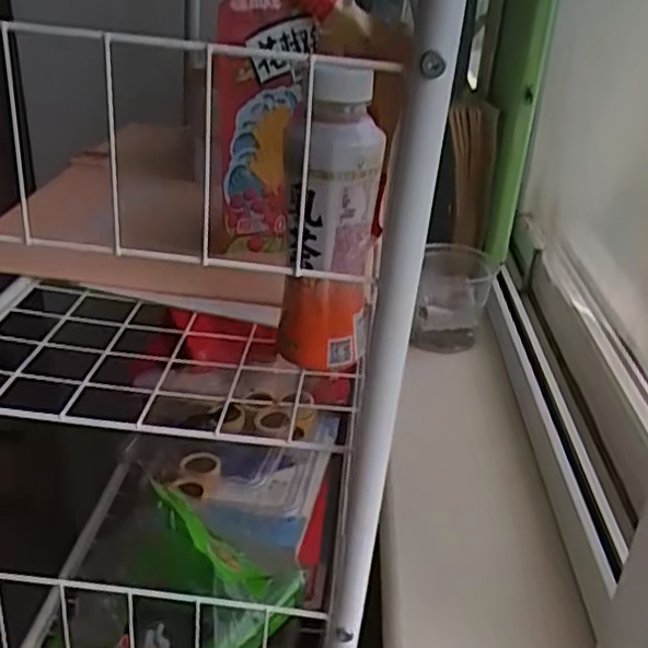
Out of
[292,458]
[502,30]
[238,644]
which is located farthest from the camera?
[502,30]

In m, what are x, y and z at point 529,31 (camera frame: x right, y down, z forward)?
(0.222, -0.317, 0.802)

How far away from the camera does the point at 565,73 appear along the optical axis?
3.046 feet

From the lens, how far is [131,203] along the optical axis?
0.75 metres

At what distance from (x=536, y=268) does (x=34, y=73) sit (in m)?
0.64

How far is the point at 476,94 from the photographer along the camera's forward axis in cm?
100.6

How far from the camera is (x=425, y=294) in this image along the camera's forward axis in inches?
33.18

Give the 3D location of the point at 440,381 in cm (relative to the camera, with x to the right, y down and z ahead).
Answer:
(13.3, 6.6, 84.3)

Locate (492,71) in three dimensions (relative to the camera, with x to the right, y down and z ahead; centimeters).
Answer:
(21.9, -32.9, 96.5)

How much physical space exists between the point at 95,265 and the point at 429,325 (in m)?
0.46

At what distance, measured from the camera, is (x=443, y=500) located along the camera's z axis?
709 millimetres

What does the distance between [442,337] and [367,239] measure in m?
0.45

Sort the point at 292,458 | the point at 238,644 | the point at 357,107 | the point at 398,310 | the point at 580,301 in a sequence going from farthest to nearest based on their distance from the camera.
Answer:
the point at 580,301 → the point at 292,458 → the point at 238,644 → the point at 357,107 → the point at 398,310

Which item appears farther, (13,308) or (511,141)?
(511,141)

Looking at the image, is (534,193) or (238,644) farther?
(534,193)

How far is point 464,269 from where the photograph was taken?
914 millimetres

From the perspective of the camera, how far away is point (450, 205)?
101.6cm

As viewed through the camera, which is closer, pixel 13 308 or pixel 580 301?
pixel 13 308

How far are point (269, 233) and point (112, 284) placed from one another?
13.3 centimetres

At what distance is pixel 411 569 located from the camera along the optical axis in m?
0.62

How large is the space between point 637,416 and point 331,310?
0.33 metres

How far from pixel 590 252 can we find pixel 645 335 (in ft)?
0.51

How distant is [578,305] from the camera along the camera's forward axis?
0.81 m
